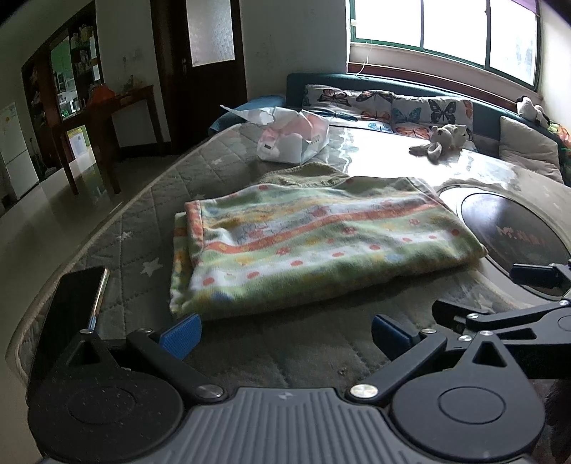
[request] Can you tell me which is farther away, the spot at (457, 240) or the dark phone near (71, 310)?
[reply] the spot at (457, 240)
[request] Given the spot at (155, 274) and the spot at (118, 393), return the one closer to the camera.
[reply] the spot at (118, 393)
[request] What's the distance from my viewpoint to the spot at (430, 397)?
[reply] approx. 5.2 cm
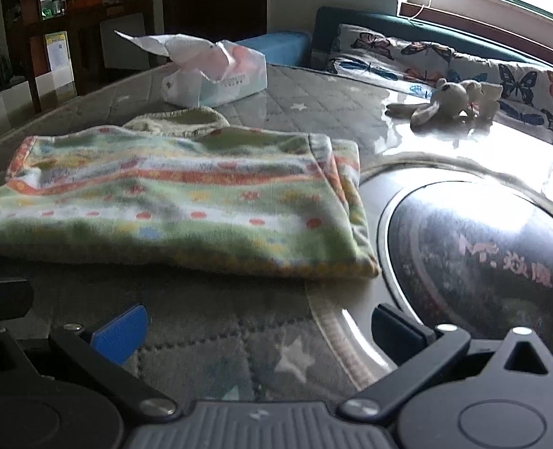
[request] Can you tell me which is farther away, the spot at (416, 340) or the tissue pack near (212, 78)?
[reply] the tissue pack near (212, 78)
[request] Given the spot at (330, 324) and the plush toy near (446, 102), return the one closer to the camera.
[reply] the spot at (330, 324)
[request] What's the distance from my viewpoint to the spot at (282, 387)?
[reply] approx. 14.6 cm
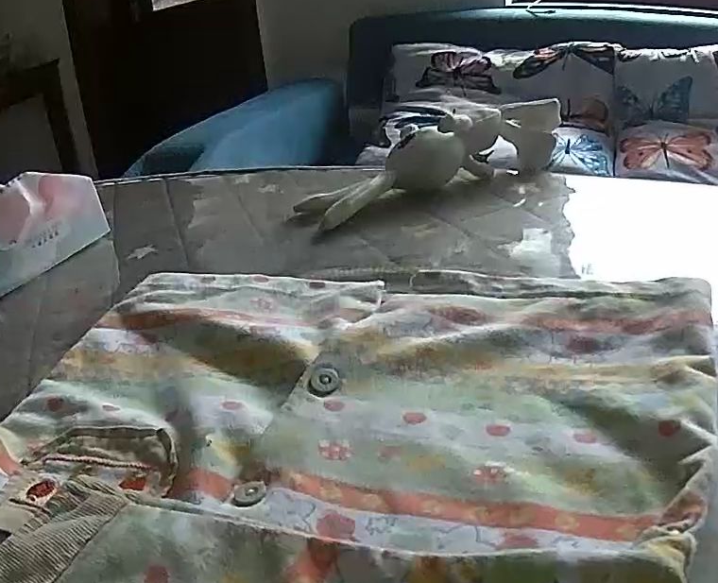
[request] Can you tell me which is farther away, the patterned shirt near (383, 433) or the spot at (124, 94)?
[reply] the spot at (124, 94)
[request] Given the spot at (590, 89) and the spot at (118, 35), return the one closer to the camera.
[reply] the spot at (590, 89)
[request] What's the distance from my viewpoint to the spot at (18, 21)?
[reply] approx. 248.9 cm
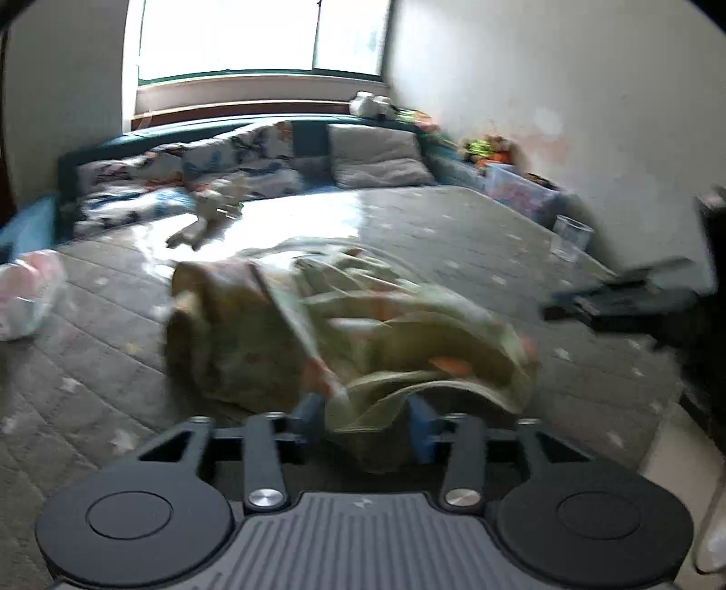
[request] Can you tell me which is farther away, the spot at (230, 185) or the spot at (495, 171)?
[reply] the spot at (495, 171)
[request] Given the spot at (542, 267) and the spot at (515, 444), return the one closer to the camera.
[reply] the spot at (515, 444)
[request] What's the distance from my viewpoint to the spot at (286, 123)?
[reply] approx. 156.8 cm
